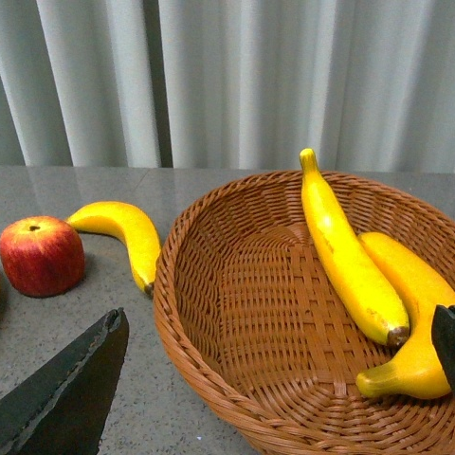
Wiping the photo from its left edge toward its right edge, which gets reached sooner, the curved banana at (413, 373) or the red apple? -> The red apple.
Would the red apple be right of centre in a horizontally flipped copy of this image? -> Yes.
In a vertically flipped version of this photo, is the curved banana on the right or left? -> Right.
